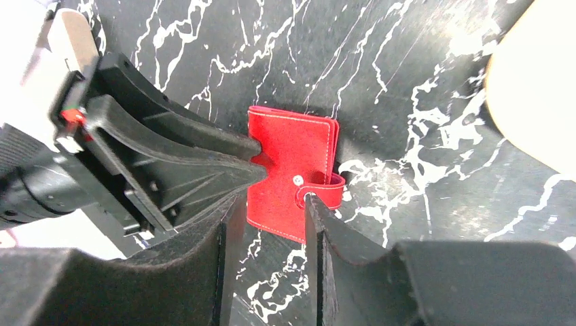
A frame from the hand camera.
The image puts the point at 136,98 at a depth of 7 in.
Between the point at 38,155 and the point at 64,46, the distance is 8 in.
Comparing the point at 40,17 with the point at 261,231, the object at greater depth is the point at 261,231.
Between the point at 486,184 and the point at 38,155, the one that comes first in depth is the point at 38,155.
Along the camera's viewing axis, the point at 18,29 is 5 in out.
Taking depth into account, the point at 18,29 and the point at 486,184 are 10 in apart.
The point at 64,46 appears at a camera distance of 12 in.
